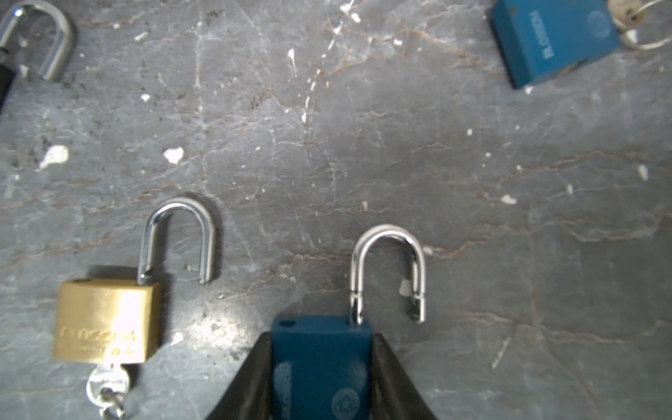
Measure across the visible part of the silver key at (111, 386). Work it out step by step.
True size ≈ 1.6 cm
Edges: (89, 376), (126, 394)
Apparent size = √((126 - 89)² + (394 - 376)²) = 41 px
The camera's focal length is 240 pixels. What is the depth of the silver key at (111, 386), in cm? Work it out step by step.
Depth = focal length · true size / apparent size = 240 · 1.6 / 41 = 9.4 cm
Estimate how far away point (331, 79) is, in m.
0.102
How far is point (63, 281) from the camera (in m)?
0.090
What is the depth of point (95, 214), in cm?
10.1
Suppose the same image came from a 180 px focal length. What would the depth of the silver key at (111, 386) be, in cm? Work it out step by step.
Depth = focal length · true size / apparent size = 180 · 1.6 / 41 = 7.0 cm
